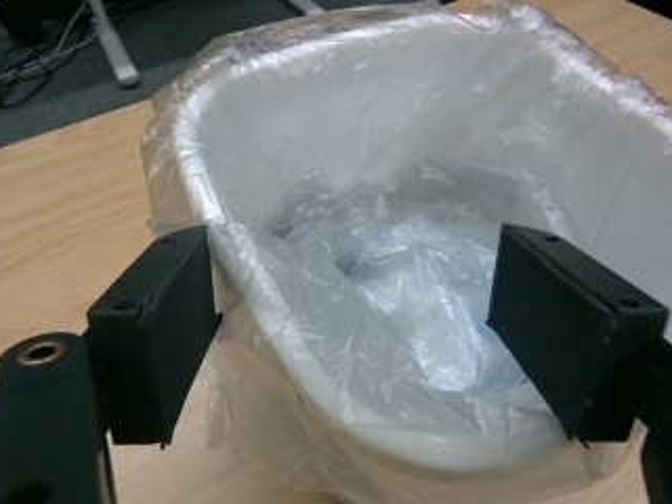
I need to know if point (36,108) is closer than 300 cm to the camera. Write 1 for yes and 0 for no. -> 1
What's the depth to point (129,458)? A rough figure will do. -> Roughly 22 cm.
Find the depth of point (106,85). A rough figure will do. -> Roughly 156 cm.
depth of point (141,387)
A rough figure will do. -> Roughly 7 cm.
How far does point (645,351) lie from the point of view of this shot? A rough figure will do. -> Roughly 7 cm.
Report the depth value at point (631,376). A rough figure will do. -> Roughly 7 cm.
